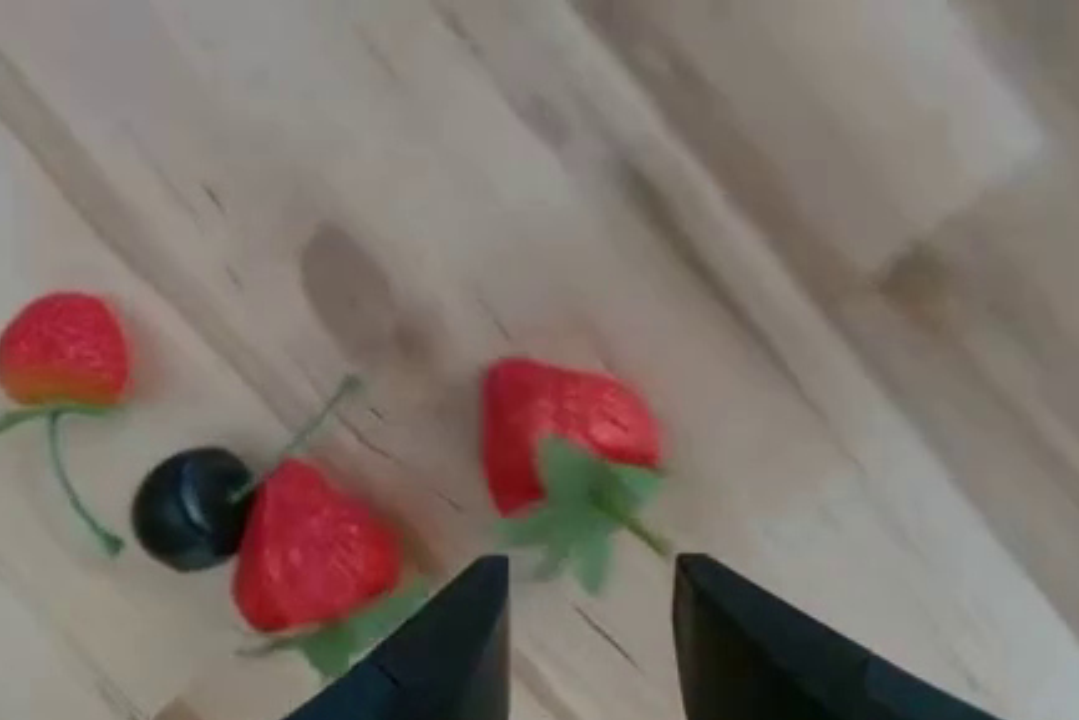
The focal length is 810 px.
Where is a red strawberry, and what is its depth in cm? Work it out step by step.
Pixel: (317, 559)
Opposite edges: (245, 619), (359, 504)
Span in the image = √((359 − 245)² + (619 − 504)²) = 162 px
True span ≈ 3.0 cm
Depth = focal length × true span / span in the image = 810 × 3.0 / 162 = 15.0 cm
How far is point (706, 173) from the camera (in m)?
0.14
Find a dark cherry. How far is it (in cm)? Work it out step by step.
Pixel: (190, 511)
Opposite edges: (193, 449), (193, 569)
Span in the image = 569 − 449 = 120 px
True span ≈ 2.4 cm
Depth = focal length × true span / span in the image = 810 × 2.4 / 120 = 16.2 cm
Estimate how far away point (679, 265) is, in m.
0.15
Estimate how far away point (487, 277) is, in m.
0.15
